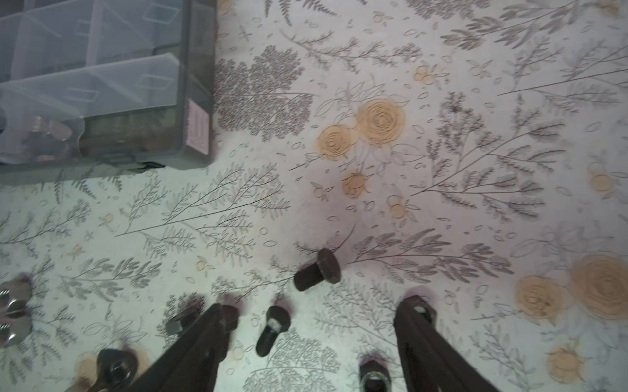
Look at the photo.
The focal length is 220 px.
the black screw at (278, 317) left-right offset from the gripper axis ... left: 2.2 centimetres
the black screw at (278, 317) along-axis offset from the gripper tips ... 4.2 centimetres
